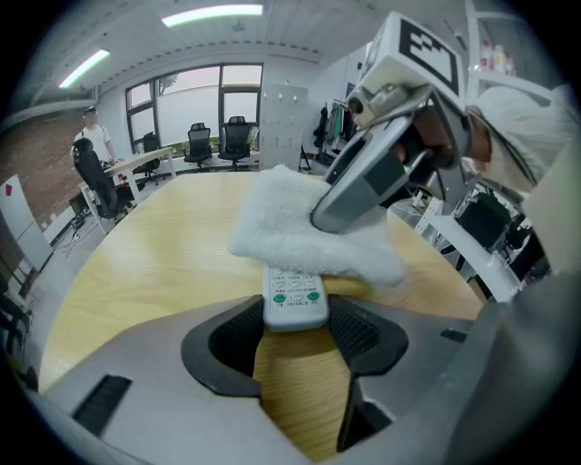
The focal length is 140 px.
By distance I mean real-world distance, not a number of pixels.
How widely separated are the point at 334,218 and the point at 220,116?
397.7 cm

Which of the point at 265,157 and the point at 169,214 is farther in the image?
the point at 265,157

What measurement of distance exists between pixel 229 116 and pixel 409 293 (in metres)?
4.034

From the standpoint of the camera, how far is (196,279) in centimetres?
11.2

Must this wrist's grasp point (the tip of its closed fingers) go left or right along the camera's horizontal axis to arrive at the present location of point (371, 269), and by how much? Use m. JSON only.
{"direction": "right", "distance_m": 0.058}

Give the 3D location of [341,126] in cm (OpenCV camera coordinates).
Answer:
(108.5, -231.5, 249.5)

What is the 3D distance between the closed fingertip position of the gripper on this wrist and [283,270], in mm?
26

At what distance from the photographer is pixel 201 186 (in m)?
0.293

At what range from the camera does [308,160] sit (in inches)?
126.75

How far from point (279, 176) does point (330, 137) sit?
3.433 m

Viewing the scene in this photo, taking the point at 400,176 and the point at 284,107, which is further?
the point at 284,107

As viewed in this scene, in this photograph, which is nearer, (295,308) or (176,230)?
(295,308)

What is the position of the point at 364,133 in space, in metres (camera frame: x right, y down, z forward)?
(0.070, -0.096, 0.107)

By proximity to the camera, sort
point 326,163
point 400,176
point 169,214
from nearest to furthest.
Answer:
point 400,176 → point 169,214 → point 326,163

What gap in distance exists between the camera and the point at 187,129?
238.5 cm

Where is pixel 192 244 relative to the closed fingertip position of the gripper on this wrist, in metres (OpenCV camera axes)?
(-0.132, -0.037, 0.036)

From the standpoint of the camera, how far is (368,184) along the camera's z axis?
0.083 m

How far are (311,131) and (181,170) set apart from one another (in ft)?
10.839

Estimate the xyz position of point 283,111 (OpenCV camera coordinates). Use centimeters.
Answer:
(-17.5, -233.0, 214.5)

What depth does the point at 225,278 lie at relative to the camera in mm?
119

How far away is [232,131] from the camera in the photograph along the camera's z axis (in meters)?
2.146

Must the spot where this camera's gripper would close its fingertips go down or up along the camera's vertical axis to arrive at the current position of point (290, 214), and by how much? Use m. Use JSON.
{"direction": "up", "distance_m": 0.066}

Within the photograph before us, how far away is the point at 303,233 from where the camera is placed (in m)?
0.109

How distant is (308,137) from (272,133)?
95.3 centimetres

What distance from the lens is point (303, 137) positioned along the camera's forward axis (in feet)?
9.405

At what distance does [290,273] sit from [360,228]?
74mm

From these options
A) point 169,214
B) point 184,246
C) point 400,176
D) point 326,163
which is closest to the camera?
point 400,176
